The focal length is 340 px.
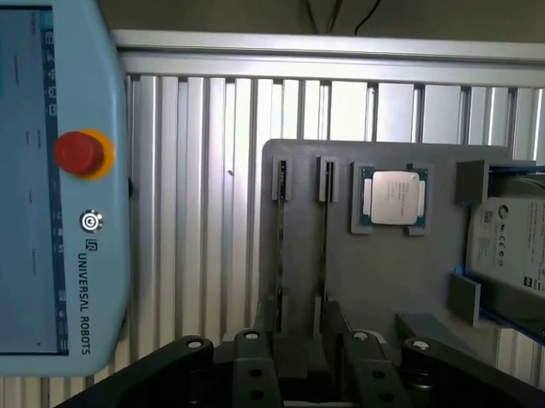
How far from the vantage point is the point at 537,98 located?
0.944 ft

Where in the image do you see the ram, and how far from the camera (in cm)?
(281, 247), 28.1 cm

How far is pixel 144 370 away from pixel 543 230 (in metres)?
0.231

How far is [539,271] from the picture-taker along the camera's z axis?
0.205 meters

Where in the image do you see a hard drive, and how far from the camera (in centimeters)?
(512,243), 22.7 centimeters

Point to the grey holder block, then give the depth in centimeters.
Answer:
(384, 281), 28.5 centimeters

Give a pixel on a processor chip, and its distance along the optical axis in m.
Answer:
(394,196), 0.268 m

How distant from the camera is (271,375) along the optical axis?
0.083m

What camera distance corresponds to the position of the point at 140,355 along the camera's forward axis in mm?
295

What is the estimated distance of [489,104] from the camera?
11.32 inches

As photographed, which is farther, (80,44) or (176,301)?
(176,301)

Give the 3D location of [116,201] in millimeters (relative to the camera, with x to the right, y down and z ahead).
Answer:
(-116, -2, 250)

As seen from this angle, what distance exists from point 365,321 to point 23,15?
354 millimetres

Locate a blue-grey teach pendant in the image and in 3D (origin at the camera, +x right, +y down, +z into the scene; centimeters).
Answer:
(50, 186), at (-16.8, -1.3, 25.2)

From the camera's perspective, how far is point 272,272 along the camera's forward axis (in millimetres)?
287

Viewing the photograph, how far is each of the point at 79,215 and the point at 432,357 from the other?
0.247 m

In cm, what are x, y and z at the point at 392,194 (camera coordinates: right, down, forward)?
(9.5, -0.8, 26.8)

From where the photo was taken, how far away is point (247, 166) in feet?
0.953

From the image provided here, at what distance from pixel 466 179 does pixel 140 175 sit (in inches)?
10.56

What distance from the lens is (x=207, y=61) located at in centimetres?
28.6

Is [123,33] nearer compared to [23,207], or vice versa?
[23,207]
